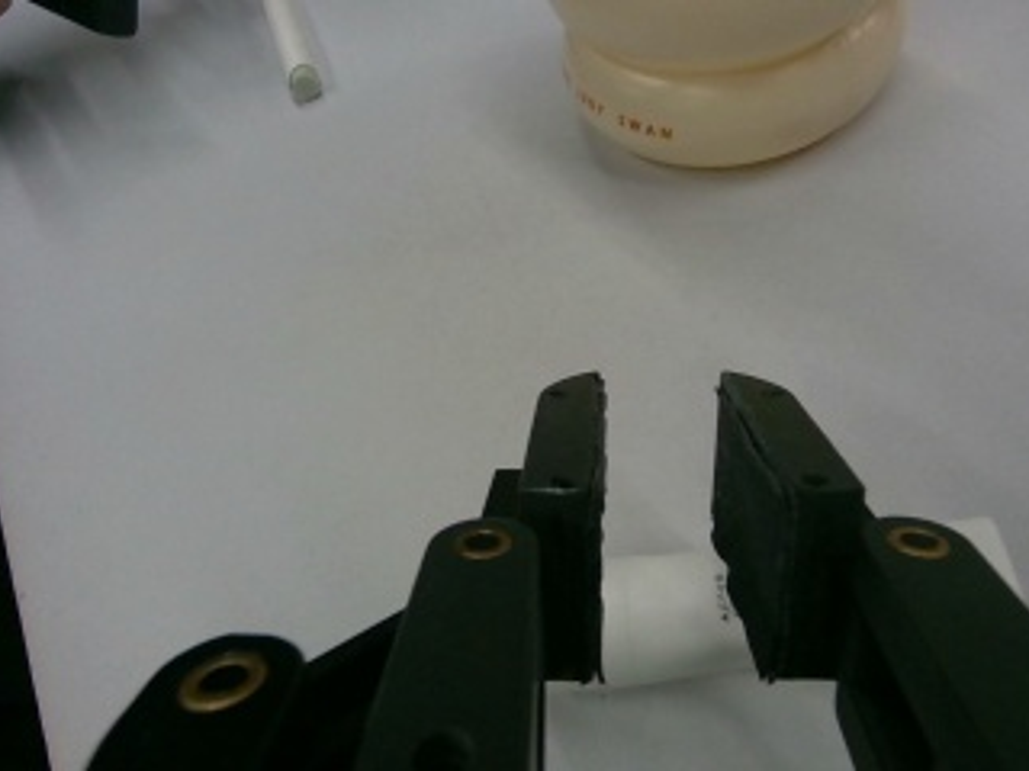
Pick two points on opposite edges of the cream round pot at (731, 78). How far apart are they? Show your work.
Real size ≈ 9.0 cm
Edge pixels: (570, 85), (882, 85)
Size in pixels = 882 - 570 = 312 px
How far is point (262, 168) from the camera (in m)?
0.259
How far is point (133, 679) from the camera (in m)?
0.160
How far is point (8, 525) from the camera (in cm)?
19.2
